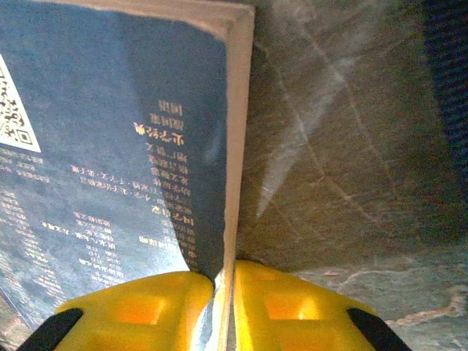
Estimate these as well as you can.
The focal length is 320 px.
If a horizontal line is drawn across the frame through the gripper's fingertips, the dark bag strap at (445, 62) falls above it.
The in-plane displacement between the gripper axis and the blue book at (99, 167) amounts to 2.7 cm to the left and 3.9 cm up.
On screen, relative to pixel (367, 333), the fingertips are higher.
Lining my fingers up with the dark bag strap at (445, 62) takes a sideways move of 3.3 cm to the right.
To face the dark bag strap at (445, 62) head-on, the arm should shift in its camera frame up.
